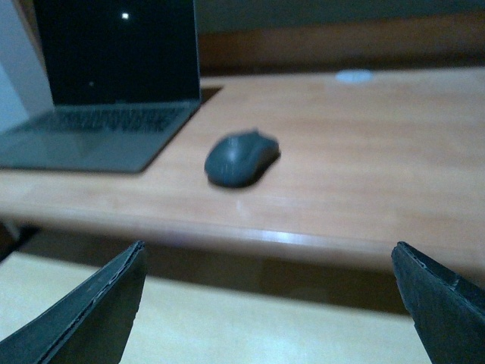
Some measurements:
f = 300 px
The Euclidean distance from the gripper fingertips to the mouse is 199 millimeters.
